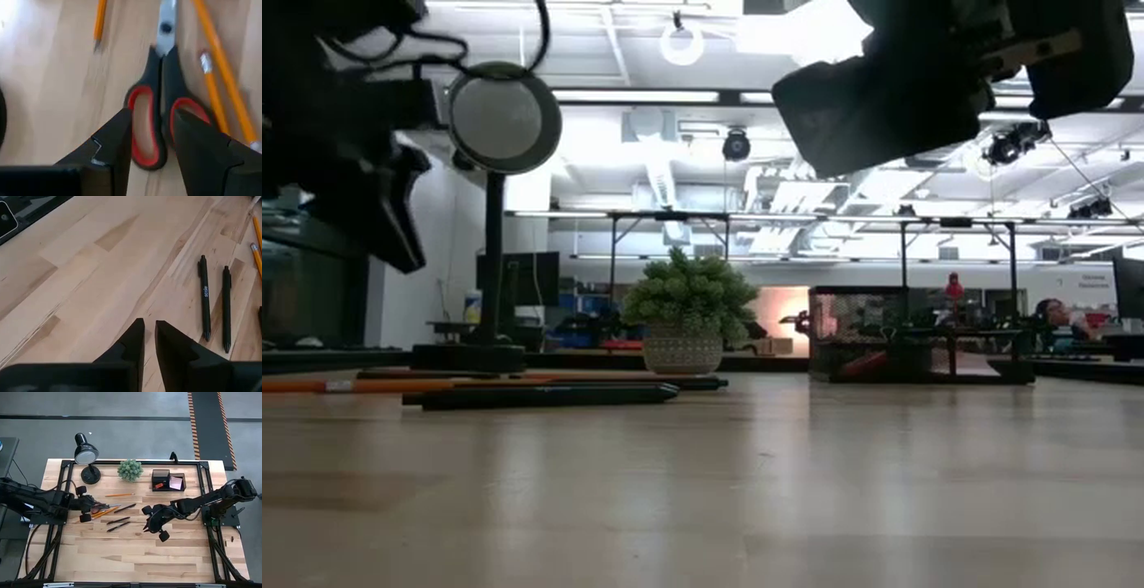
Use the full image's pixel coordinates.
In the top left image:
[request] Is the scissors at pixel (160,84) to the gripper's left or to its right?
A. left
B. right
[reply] B
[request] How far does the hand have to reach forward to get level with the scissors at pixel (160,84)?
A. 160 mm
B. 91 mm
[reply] B
